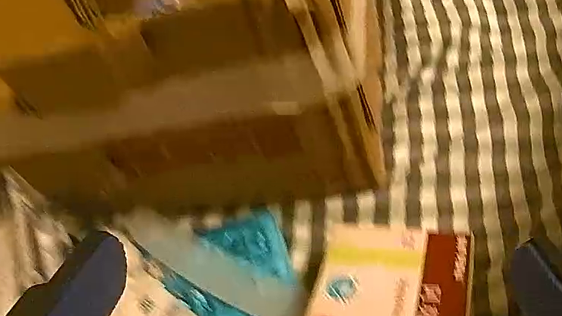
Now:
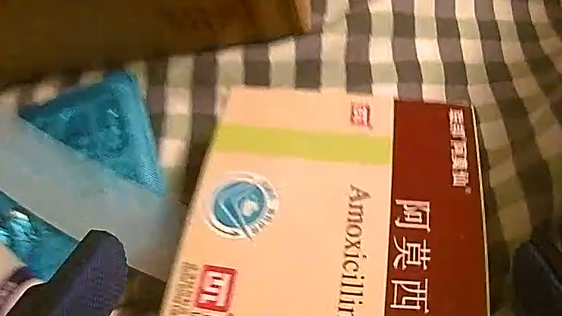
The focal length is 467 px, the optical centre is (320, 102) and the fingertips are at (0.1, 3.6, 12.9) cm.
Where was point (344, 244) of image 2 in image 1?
[394, 307]
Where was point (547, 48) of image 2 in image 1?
[541, 186]
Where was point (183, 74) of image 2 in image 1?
[304, 213]
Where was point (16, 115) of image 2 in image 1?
[192, 233]
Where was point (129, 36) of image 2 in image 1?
[269, 187]
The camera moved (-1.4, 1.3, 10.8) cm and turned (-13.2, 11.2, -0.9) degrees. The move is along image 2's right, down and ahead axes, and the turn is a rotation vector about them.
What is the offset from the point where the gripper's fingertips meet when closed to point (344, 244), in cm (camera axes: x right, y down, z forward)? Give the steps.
In image 1: (394, 307)
Lens distortion: too large to triangulate
Depth by eye ≈ 10.3 cm
Right of the camera = (x - centre x) · depth / focal length = (344 - 320) · 10.3 / 467 = 0.5 cm
Down from the camera = (y - centre y) · depth / focal length = (244 - 102) · 10.3 / 467 = 3.1 cm
From the fingertips = (right, down, depth) - fingertips = (0.5, 3.1, 10.3) - (0.1, 3.6, 12.9) = (0.4, -0.5, -2.6) cm
Between the fingers? maybe
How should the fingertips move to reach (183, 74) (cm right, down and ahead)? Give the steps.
In image 1: (304, 213)
Lens distortion: too large to triangulate
Depth by eye ≈ 16.8 cm
Right of the camera ≈ -5.1 cm
Down from the camera ≈ -1.0 cm
From the fingertips = (right, down, depth) - fingertips = (-5.1, -1.0, 16.8) - (0.1, 3.6, 12.9) = (-5.2, -4.6, 3.9) cm
Between the fingers? no
